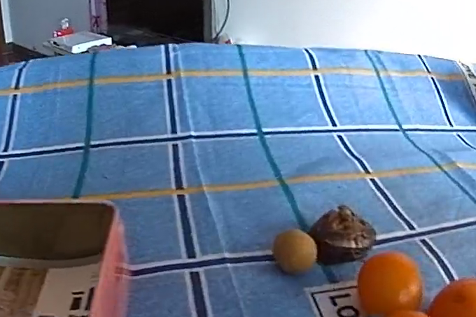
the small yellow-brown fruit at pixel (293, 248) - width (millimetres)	25
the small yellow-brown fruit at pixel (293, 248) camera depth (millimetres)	238
